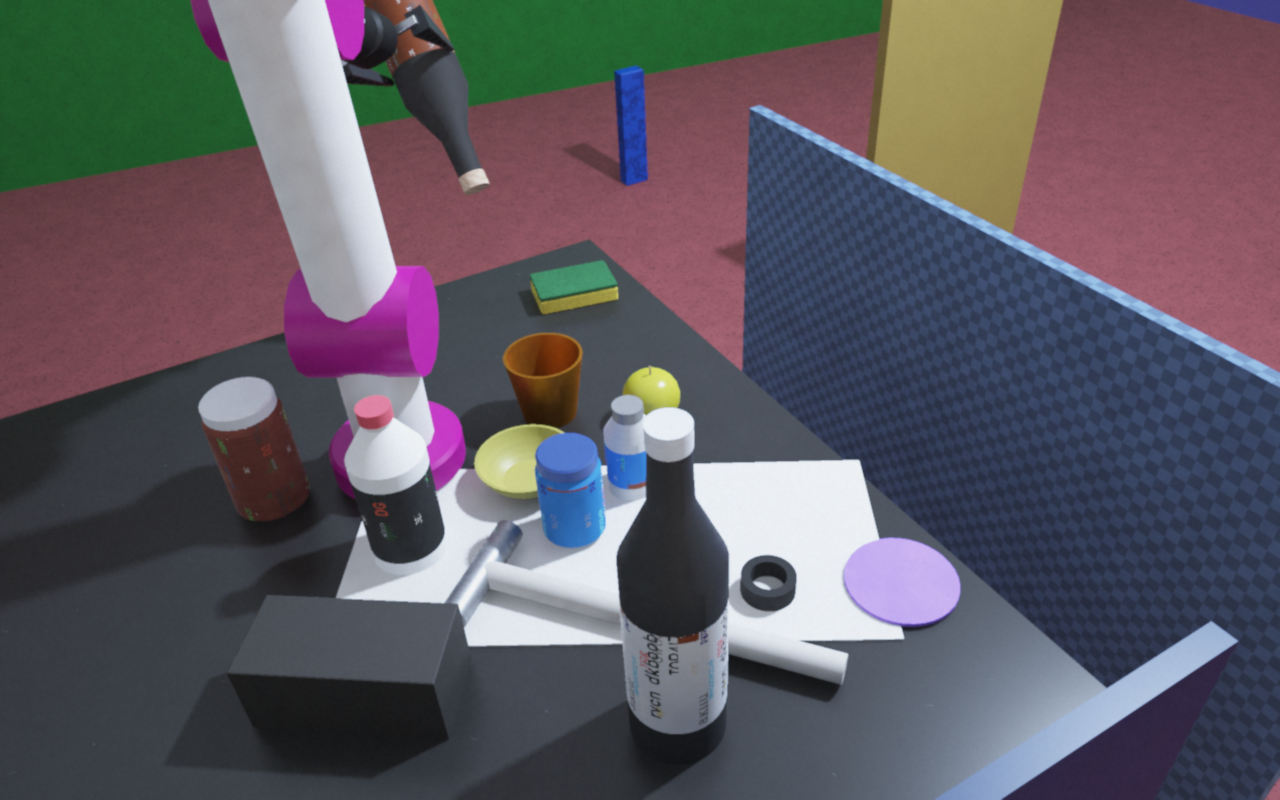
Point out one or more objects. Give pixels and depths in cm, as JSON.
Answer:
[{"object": "coaster", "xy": [901, 582], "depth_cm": 84.7}, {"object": "hammer", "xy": [607, 609], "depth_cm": 81.6}]

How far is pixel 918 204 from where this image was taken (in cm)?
117.7

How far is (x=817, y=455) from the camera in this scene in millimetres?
995

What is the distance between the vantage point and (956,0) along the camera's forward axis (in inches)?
86.33

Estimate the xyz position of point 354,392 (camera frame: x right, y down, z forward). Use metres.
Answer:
(-0.270, -0.007, 0.908)

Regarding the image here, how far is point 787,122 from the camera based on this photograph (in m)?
1.374

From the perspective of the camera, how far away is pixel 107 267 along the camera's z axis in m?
3.075

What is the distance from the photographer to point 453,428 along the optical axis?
0.996 metres

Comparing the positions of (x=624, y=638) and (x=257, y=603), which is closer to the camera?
(x=624, y=638)

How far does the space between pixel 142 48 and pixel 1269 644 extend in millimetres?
3821

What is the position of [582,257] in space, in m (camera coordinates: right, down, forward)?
(-0.080, -0.199, 1.345)

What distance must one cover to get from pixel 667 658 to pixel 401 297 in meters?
0.406

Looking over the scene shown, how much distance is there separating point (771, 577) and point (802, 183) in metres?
0.700

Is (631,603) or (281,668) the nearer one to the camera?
(631,603)

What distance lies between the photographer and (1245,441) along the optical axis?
89.8cm

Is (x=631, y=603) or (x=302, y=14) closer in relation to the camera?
(x=631, y=603)

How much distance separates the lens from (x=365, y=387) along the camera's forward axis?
90.0cm

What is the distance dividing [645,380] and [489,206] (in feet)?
7.988
